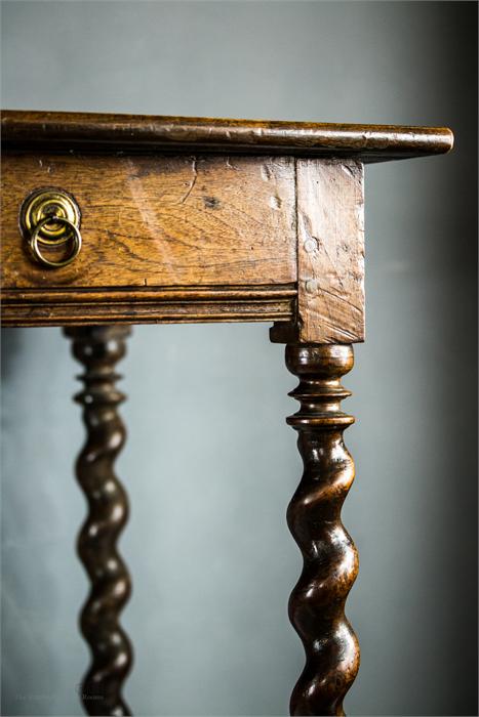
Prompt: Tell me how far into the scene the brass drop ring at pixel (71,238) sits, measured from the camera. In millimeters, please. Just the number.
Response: 967

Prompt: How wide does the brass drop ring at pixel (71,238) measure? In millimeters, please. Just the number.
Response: 38

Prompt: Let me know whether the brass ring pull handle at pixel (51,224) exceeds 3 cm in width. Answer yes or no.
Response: yes

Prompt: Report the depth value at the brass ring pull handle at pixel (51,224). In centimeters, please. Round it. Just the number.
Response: 96

